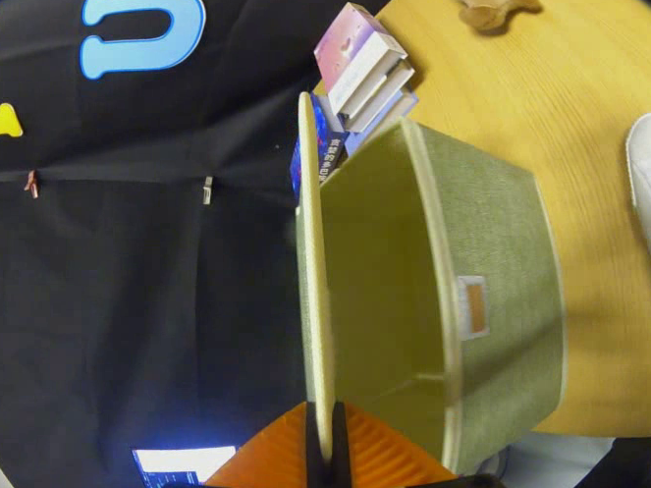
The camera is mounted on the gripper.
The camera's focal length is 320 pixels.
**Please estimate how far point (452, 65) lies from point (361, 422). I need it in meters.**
0.495 meters

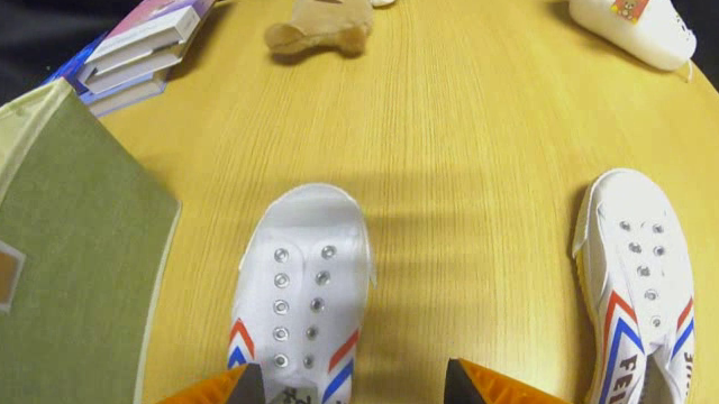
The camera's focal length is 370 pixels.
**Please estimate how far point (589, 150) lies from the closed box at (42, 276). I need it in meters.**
0.424 meters

